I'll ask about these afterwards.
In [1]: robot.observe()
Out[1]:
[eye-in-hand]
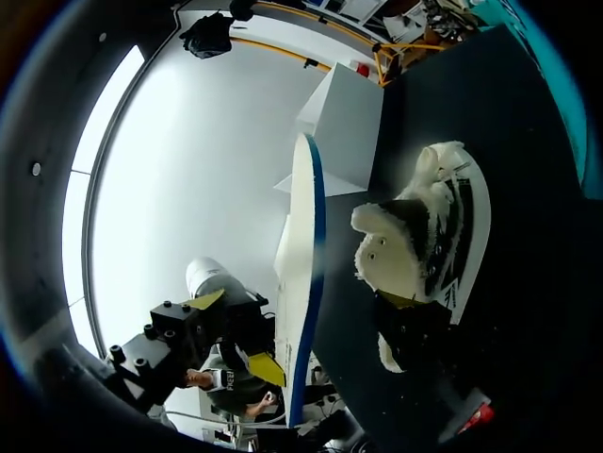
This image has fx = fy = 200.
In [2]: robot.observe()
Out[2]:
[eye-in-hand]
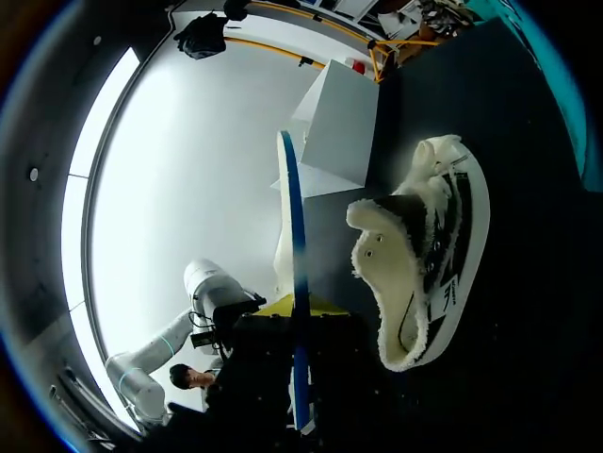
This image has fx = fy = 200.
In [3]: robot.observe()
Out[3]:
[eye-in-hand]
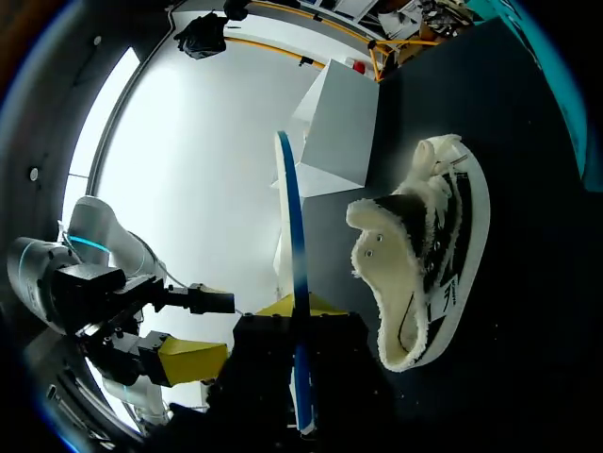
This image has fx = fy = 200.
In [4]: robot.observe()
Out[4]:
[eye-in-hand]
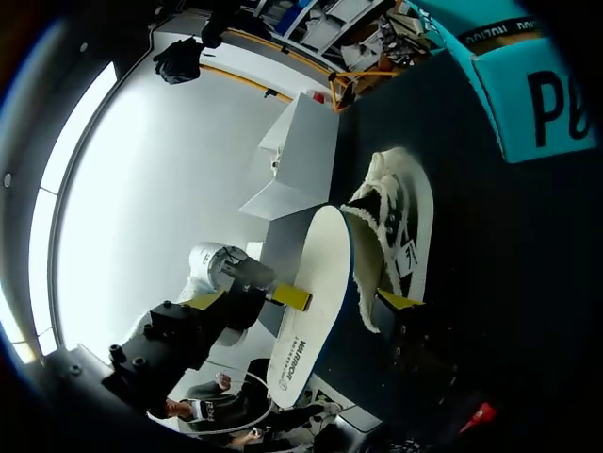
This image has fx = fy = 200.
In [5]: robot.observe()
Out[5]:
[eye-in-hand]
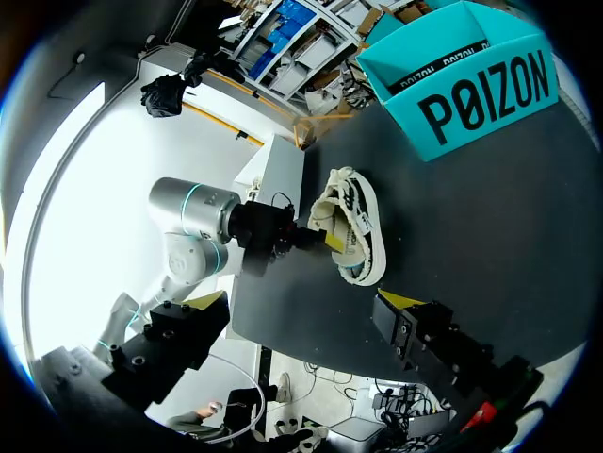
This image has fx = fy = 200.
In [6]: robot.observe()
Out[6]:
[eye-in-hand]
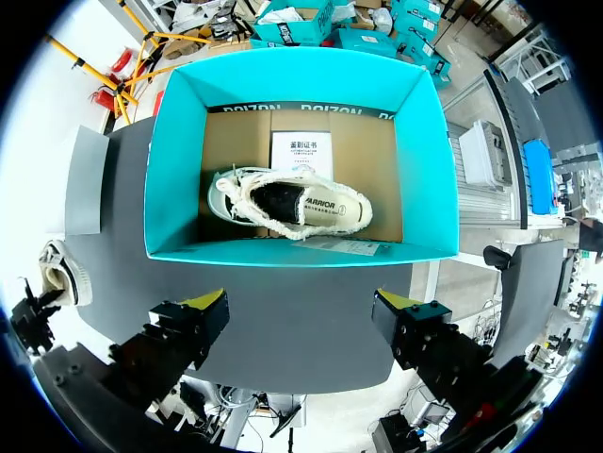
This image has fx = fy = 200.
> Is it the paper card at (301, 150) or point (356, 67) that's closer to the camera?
point (356, 67)
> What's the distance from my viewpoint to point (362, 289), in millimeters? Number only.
350
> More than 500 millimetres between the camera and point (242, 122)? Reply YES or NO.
NO
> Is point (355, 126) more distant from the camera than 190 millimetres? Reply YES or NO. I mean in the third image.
YES
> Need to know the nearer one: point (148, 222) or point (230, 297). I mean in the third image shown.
point (230, 297)
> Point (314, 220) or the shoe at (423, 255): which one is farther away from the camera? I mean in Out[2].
point (314, 220)
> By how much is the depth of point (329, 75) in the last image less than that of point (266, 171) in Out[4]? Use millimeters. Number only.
522
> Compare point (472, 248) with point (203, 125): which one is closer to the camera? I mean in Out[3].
point (472, 248)
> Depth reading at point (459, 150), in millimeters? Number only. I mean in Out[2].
139
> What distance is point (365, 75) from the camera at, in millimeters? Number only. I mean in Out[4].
1619
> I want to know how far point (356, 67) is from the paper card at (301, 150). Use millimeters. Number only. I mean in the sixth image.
180
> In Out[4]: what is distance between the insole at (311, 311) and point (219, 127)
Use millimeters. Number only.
1792
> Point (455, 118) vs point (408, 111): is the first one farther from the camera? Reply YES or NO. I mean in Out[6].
YES
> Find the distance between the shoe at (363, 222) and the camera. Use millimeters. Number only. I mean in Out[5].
321
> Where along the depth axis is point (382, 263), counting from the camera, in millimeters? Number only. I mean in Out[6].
193
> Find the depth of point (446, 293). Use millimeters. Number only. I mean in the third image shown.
124
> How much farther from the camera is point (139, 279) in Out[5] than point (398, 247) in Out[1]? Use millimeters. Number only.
900
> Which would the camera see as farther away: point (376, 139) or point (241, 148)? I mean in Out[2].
point (241, 148)
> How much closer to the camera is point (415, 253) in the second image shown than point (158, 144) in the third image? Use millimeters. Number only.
1092
